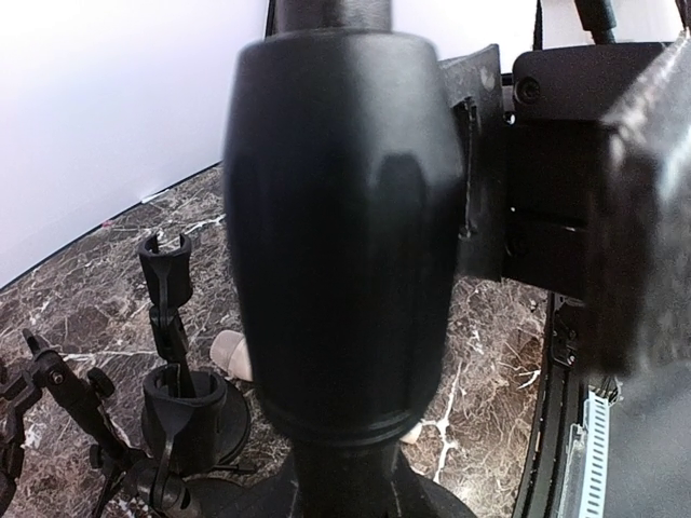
closer: point x=314, y=253 or point x=202, y=246 = point x=314, y=253
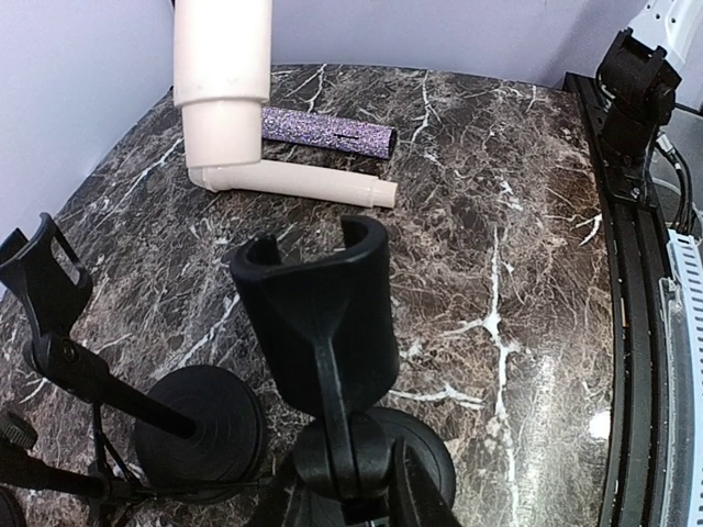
closer: point x=575, y=67 or point x=479, y=485 = point x=479, y=485
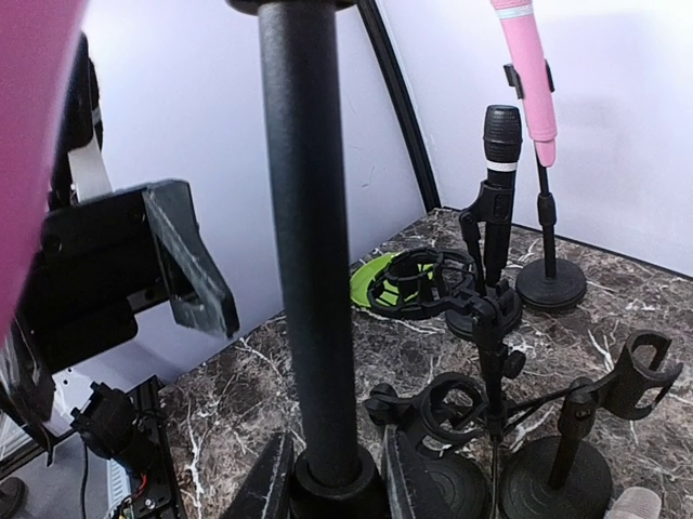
closer: point x=600, y=207 or point x=632, y=443 = point x=632, y=443
